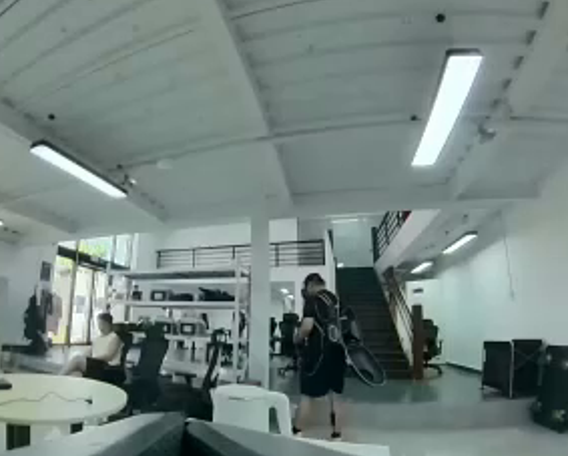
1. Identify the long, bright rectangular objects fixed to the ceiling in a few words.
Ceiling light fixtures
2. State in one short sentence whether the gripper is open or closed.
I can't tell whether the gripper is open or closed, as its jaws aren't clearly visible.
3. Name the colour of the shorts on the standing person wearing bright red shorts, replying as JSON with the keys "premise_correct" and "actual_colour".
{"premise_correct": false, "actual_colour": "black"}
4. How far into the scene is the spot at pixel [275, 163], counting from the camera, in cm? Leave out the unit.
283
